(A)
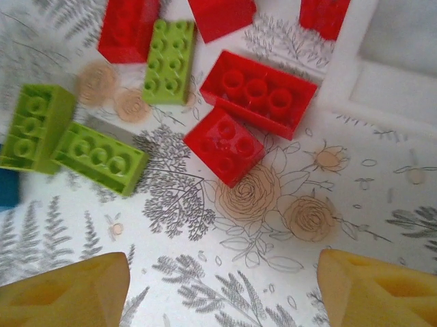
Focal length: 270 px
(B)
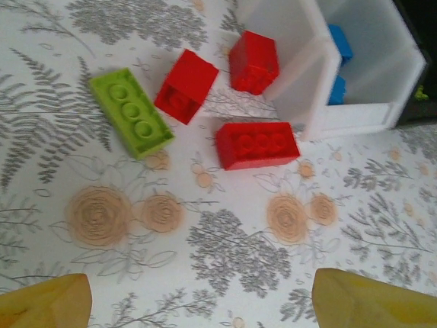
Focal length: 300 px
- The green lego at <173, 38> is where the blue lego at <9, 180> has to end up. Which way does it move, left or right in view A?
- Right.
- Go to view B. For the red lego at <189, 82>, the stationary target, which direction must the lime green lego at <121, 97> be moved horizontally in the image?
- Right.
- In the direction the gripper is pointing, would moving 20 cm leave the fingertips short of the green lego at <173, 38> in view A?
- No.
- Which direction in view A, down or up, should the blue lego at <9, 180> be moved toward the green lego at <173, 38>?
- Up.
